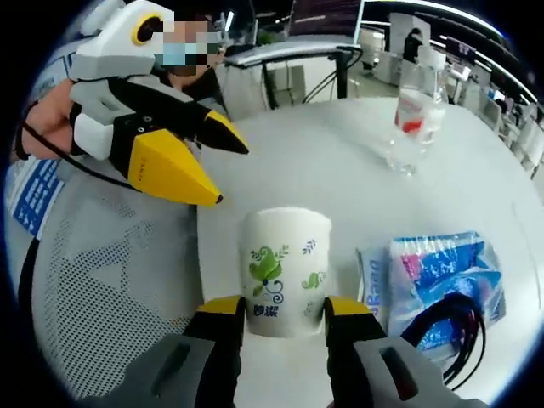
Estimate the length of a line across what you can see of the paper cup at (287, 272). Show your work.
True size: about 5.5 cm
Endpoints: (239, 270), (327, 274)
Size in pixels = sqrt((327 - 239)^2 + (274 - 270)^2) = 88 px
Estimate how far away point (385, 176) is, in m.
0.21
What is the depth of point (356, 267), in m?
0.15
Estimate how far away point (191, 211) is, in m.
0.23
